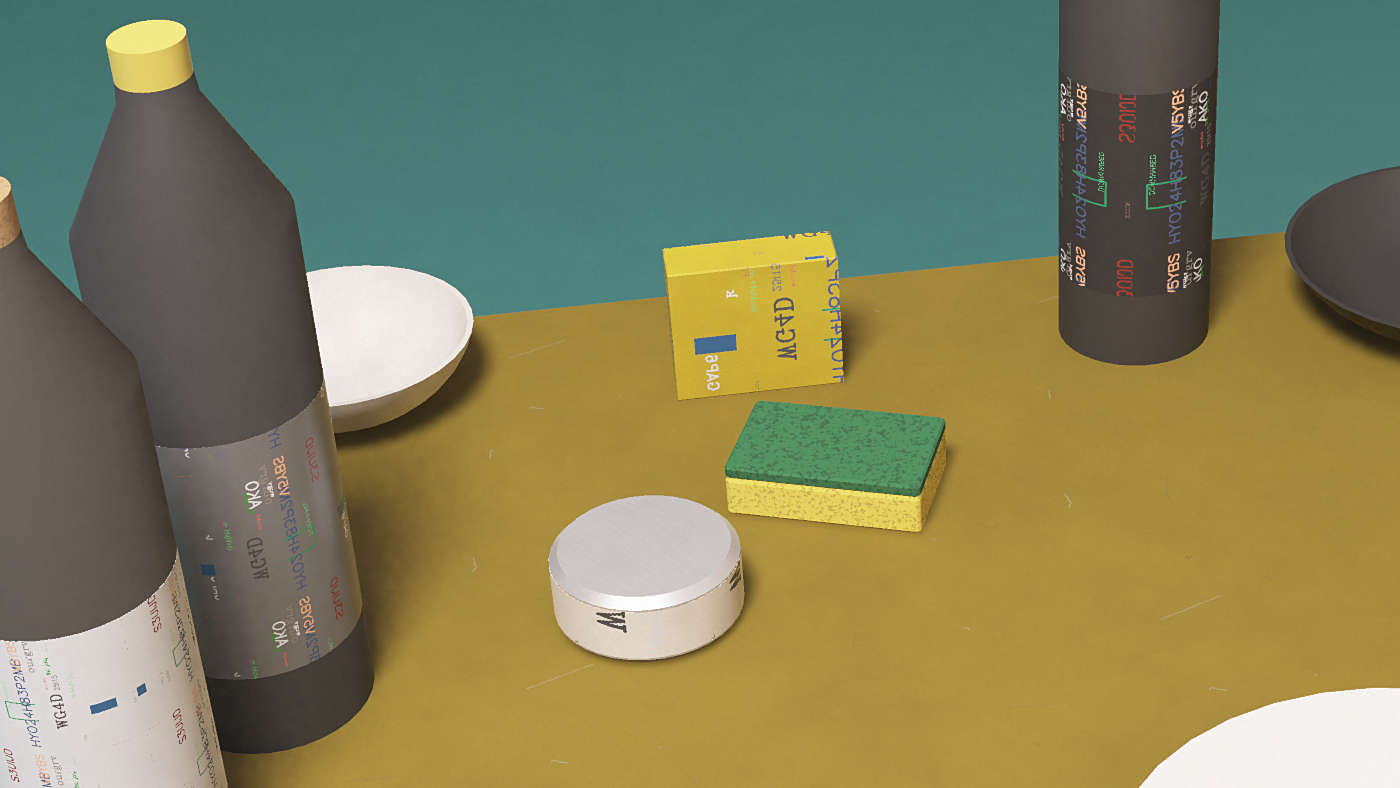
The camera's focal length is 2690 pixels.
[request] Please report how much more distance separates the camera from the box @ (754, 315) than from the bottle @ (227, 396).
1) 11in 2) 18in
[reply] 1)
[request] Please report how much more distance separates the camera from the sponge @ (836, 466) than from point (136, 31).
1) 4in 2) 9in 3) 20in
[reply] 2)
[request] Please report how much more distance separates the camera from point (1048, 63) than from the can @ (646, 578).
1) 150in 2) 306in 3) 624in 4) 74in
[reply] 4)
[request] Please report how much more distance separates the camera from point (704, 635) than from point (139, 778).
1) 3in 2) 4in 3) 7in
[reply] 3)
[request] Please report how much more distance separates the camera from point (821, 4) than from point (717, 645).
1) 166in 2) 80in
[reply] 2)
